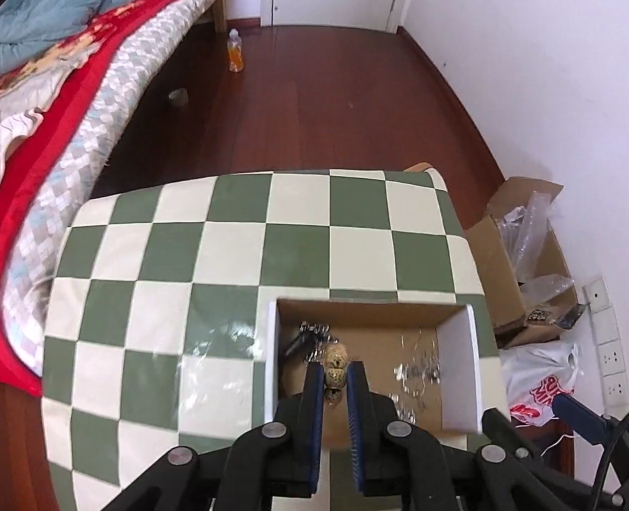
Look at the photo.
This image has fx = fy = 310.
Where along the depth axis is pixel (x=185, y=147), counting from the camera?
1.028 m

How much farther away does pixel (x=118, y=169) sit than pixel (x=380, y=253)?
0.618 m

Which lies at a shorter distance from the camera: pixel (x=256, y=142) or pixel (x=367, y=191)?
Pixel (x=367, y=191)

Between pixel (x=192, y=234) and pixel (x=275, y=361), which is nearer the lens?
Pixel (x=275, y=361)

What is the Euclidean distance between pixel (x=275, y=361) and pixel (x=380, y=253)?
0.186 m

